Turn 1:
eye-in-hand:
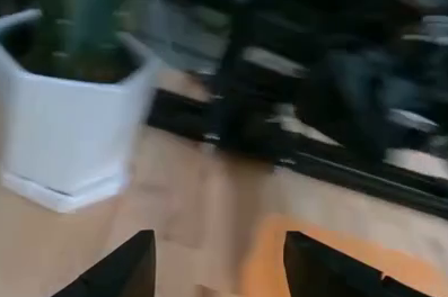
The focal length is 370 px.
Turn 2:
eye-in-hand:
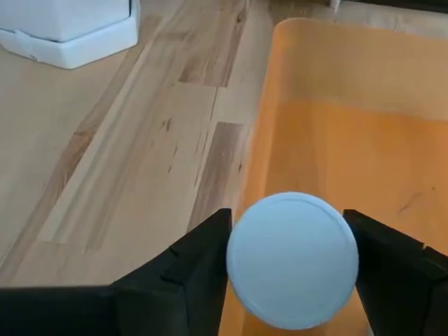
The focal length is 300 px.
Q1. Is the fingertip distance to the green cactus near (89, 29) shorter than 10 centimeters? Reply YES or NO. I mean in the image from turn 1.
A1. NO

